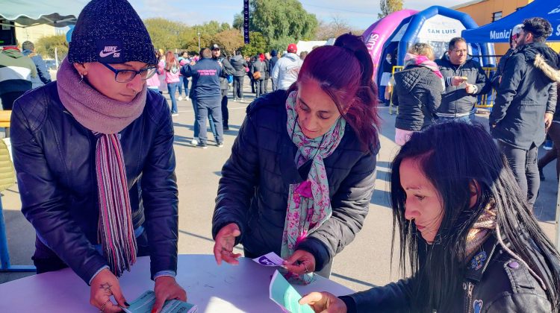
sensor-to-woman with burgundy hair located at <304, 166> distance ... 1.71 m
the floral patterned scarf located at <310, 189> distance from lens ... 1.68 m
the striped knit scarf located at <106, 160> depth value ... 1.53 m
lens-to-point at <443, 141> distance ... 1.33 m
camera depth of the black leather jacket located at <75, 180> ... 1.54 m
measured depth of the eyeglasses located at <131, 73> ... 1.52 m
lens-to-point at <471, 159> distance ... 1.30 m
